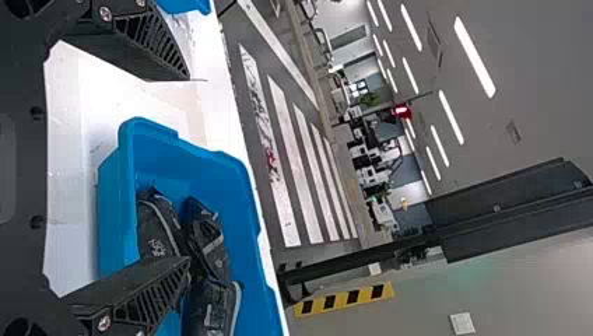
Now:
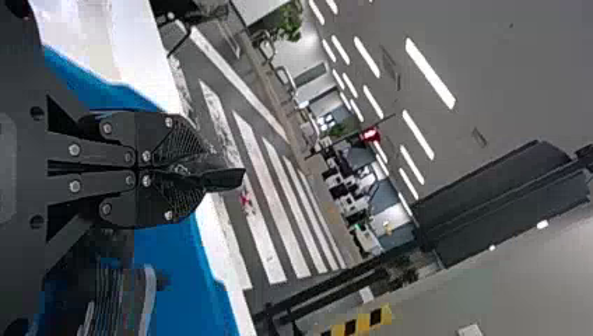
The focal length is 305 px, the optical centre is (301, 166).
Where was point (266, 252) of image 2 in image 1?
[285, 218]
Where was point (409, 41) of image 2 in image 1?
[458, 20]
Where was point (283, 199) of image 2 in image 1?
[306, 166]
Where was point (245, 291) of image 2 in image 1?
hidden
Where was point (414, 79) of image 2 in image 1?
[457, 59]
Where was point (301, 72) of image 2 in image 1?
[340, 33]
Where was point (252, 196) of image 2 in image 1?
[278, 163]
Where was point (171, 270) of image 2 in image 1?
[241, 280]
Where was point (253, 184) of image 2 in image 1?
[280, 150]
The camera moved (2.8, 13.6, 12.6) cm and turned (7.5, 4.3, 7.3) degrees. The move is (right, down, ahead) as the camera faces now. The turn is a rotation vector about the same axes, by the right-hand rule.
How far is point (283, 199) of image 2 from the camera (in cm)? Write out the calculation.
Match in image 1: (306, 166)
Lens distortion: small
With the camera's turn undone = (306, 166) rotated by (-7.5, -4.3, -7.3) degrees = (286, 207)
Shift in y = 207 - 199 = 8 px, too small to triangulate
Depth ≈ 415.1 cm
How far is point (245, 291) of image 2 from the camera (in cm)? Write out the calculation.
Match in image 1: hidden, so can't triangulate
Depth ≈ 203.9 cm
